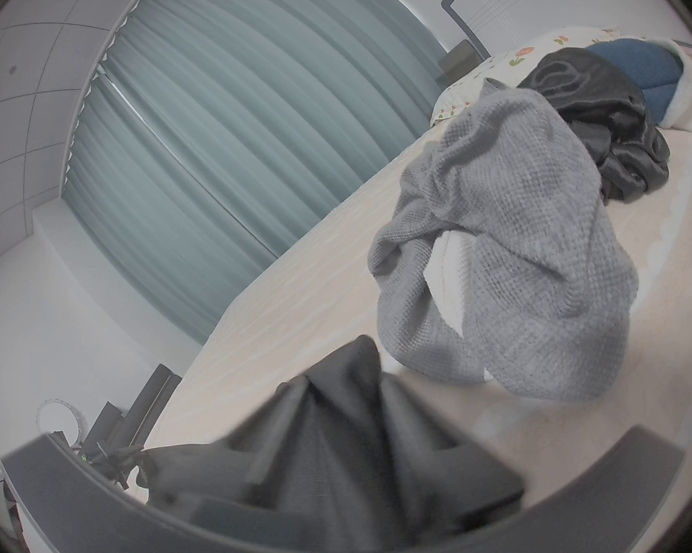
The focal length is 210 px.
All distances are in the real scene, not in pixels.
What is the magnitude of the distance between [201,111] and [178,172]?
46.4 cm

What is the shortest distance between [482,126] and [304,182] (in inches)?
49.37

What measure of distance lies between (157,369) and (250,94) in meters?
2.491

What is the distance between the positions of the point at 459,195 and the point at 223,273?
1.792 m

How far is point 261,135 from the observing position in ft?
3.481

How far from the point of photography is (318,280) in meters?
0.441

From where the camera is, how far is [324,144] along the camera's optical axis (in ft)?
3.579

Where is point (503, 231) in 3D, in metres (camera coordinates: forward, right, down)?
(0.091, 0.079, -0.022)

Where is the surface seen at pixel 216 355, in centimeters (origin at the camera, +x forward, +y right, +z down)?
(66.0, -45.7, 28.5)

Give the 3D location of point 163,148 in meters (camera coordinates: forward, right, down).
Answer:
(1.049, -1.295, -0.900)

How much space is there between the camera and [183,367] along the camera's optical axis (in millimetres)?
1827

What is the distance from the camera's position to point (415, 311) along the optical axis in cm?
15.8

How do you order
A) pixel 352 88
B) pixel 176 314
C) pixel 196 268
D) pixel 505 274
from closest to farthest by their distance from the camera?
1. pixel 505 274
2. pixel 352 88
3. pixel 196 268
4. pixel 176 314

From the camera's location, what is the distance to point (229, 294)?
1.676 m

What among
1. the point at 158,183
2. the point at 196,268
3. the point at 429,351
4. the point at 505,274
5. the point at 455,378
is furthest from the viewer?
the point at 196,268

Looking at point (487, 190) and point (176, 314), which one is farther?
point (176, 314)

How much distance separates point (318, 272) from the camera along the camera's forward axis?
481 millimetres

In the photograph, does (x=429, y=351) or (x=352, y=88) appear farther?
(x=352, y=88)

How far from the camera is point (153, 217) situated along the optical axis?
1.313m

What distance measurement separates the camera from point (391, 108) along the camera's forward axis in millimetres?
986

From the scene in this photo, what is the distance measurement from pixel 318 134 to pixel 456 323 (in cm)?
128.5

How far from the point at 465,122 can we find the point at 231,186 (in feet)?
4.862

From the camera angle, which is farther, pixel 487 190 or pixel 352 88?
pixel 352 88
